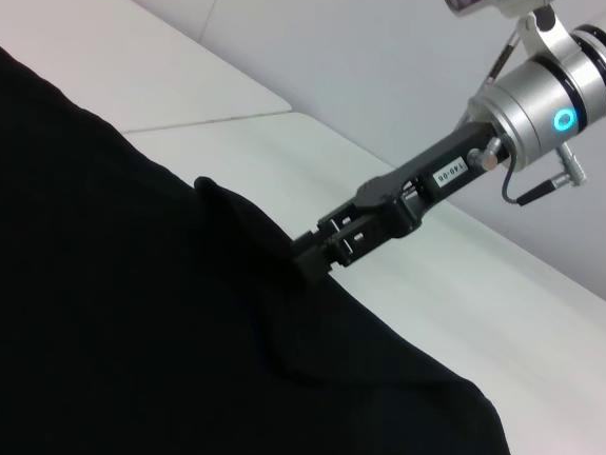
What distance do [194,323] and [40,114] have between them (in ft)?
0.780

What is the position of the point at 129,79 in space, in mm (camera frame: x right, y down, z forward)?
(-180, -153, 669)

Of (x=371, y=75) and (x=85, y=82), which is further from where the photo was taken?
(x=371, y=75)

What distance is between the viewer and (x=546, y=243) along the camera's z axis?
806 mm

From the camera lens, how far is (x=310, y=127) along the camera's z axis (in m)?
0.839

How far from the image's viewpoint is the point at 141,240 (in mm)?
419

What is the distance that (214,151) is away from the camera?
61.7cm

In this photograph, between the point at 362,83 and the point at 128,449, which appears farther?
the point at 362,83

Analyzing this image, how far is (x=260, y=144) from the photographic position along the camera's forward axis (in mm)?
694

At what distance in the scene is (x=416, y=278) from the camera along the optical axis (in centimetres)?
58.2

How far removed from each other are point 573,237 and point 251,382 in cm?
57.3

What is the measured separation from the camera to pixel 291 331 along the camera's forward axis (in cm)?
40.8

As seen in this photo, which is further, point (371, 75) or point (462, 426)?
point (371, 75)

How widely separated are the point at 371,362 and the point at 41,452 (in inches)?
8.52

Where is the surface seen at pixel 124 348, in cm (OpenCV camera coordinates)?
(-9.1, 6.2, 33.1)

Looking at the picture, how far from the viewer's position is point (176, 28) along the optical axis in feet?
3.075

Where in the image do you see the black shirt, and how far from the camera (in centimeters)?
(206,188), 46.7 centimeters

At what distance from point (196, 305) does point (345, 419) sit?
11.0cm
